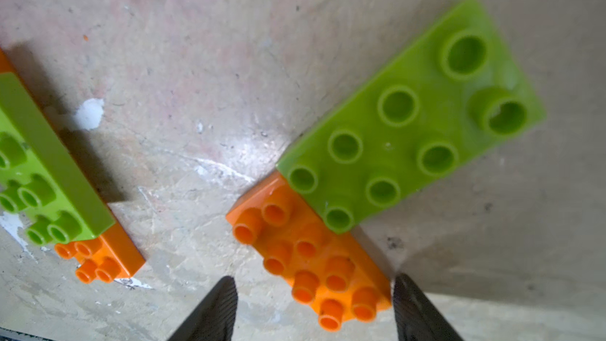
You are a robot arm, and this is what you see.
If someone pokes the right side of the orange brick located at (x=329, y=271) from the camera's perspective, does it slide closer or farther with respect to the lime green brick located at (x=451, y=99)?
farther
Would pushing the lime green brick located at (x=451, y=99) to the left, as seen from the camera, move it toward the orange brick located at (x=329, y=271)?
yes
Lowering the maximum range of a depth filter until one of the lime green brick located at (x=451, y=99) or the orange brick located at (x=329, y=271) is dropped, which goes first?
the orange brick
